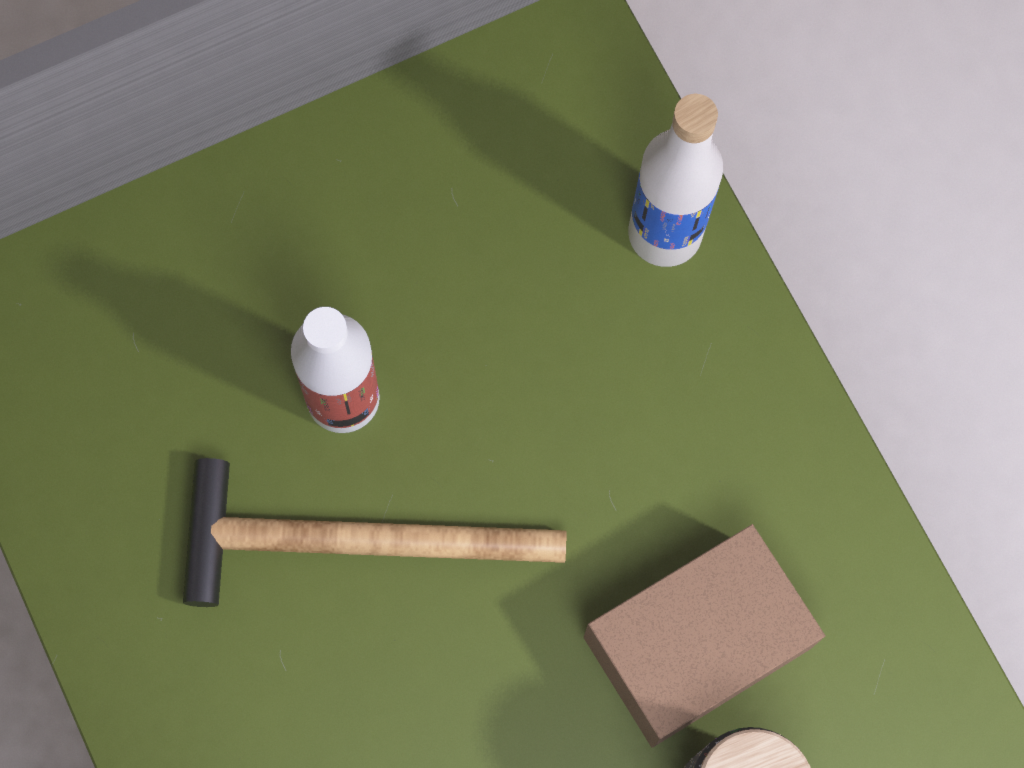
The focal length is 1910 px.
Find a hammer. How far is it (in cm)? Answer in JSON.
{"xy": [334, 537], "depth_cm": 144.2}
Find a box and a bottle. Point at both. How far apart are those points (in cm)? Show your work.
Box: pixel (702, 635), depth ≈ 138.2 cm
Bottle: pixel (335, 370), depth ≈ 135.6 cm
Offset across the image ≈ 32.6 cm
Depth offset = 138.2 - 135.6 = 2.6 cm
Distance = √(offset across the image² + depth offset²) = √(32.6² + 2.6²) = 32.7 cm
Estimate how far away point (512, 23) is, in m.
1.59
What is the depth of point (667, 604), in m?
1.39
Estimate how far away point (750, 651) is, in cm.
138.0
